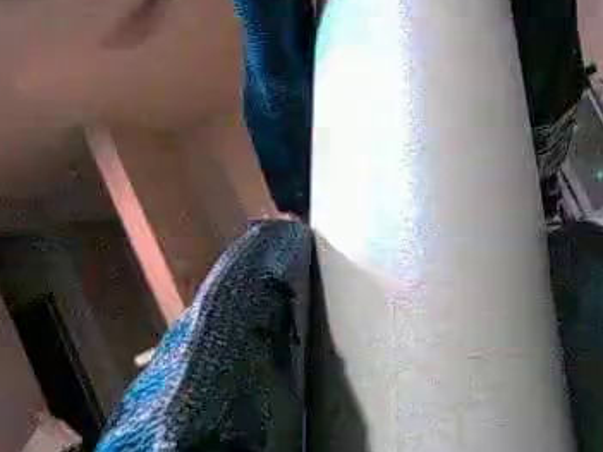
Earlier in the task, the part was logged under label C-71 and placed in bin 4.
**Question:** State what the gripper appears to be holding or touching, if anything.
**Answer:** The dark and blue fabric-covered parts at the edges appear to be against a long, pale object.

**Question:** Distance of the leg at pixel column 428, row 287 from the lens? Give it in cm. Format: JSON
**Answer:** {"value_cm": 8.7}

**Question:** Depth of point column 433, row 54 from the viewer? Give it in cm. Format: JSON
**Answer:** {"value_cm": 10.2}

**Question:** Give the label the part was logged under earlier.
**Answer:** C-71

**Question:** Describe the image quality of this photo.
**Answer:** The photo is blurry and grainy, with visible compression artifacts.

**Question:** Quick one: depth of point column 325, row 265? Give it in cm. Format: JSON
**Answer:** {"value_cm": 9.6}

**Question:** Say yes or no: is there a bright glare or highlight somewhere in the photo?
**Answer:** Yes, there is.

